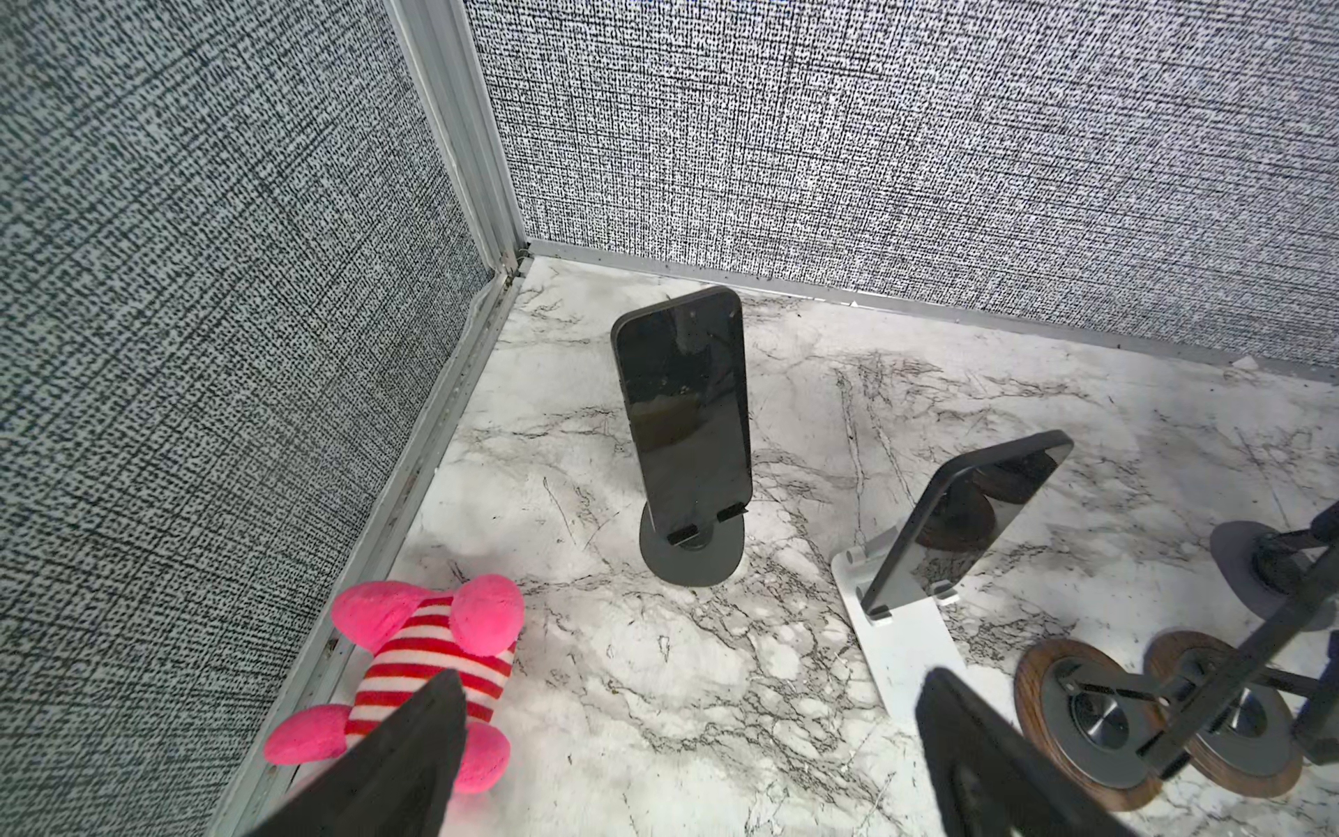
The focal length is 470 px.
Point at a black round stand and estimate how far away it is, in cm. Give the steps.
Location: (704, 559)
Edge pixels: (640, 543), (742, 553)
Span in pixels = sqrt((742 - 640)^2 + (553 - 543)^2) = 102 px
True span ≈ 7.9 cm
Distance = focal length * true span / span in pixels = 470 * 7.9 / 102 = 36.4 cm
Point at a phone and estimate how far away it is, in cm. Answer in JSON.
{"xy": [681, 338], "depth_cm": 24.0}
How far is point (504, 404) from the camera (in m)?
0.418
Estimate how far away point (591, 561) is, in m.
0.355
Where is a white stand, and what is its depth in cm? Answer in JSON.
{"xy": [909, 646], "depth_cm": 33.1}
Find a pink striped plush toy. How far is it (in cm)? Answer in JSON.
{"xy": [425, 632], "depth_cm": 26.6}
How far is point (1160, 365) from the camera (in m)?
0.480
